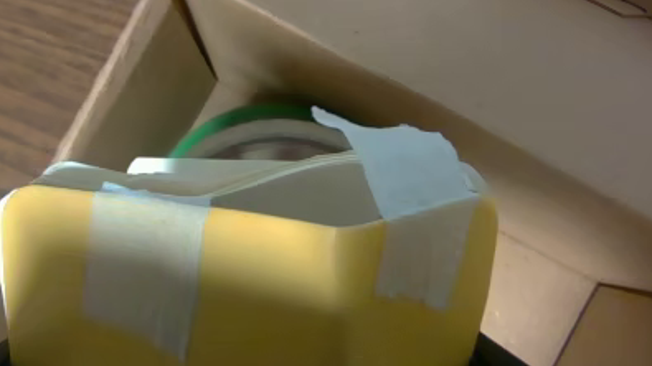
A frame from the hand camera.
[request] Estimate the distance between the camera and the spot at (520, 136). Report lengths in mm. Just the number.
[reply] 142
[request] Am I right that the spot at (142, 22) is closer to the camera than the spot at (416, 168), or not?
[reply] No
[request] is the spot at (352, 0) more distant from the lens than the spot at (45, 211)
[reply] Yes
[request] Please tell me the depth of the spot at (433, 309) as seen from the camera. Report lengths in mm. Just the number.
[reply] 81
[request] The spot at (392, 160) is how far from the camera in mm? Just the number.
[reply] 85
[request] What is the Euclidean distance between the spot at (142, 22) and the spot at (45, 211) in mm? Just the number.
[reply] 78
